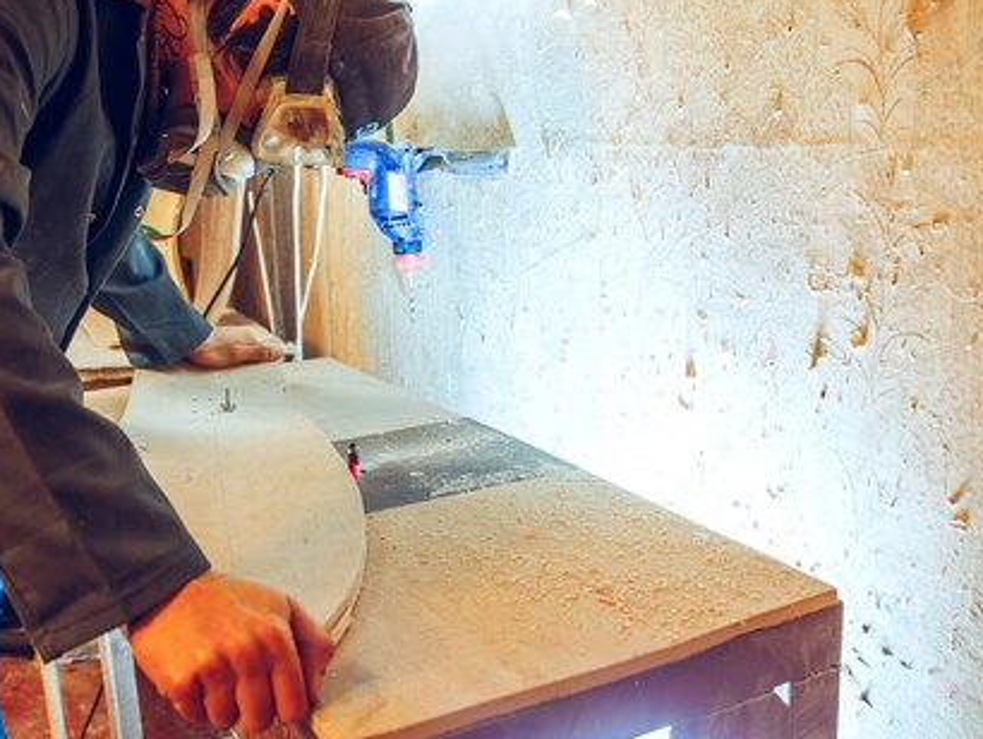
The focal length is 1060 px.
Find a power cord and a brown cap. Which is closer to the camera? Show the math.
Power cord: pixel (243, 243), depth ≈ 144.8 cm
Brown cap: pixel (346, 25), depth ≈ 104.2 cm
Depths: 104.2 < 144.8
Answer: brown cap
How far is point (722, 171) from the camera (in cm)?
99.9
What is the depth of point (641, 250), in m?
1.108
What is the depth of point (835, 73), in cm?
87.9
